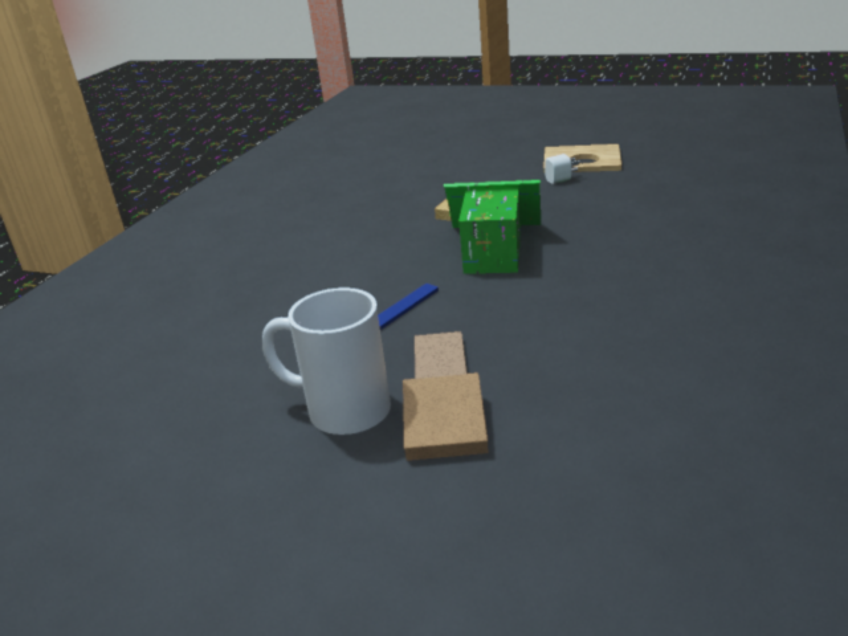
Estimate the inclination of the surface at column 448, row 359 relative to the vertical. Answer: Approx. 90°.
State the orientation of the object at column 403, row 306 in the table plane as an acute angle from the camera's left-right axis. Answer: Approx. 50°.
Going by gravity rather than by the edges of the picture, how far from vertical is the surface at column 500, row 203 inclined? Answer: Approx. 90°.
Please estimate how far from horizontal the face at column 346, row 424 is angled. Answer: Approx. 90°.
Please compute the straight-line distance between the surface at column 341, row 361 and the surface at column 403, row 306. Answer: Approx. 8.3 in.
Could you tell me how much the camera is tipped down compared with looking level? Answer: Approx. 30°.
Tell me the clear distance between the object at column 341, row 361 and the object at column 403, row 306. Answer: Approx. 3.2 in.
